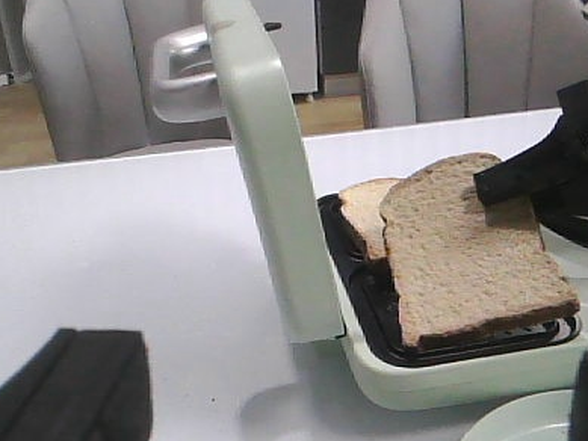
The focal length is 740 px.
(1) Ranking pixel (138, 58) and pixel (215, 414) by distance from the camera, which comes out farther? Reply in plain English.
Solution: Pixel (138, 58) is the farther one.
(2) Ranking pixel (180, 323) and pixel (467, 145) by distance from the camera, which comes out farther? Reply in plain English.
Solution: Pixel (467, 145) is the farther one.
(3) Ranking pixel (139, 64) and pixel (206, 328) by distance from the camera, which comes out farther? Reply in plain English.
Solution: Pixel (139, 64) is the farther one.
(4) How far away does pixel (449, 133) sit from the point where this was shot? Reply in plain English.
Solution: The depth is 929 millimetres.
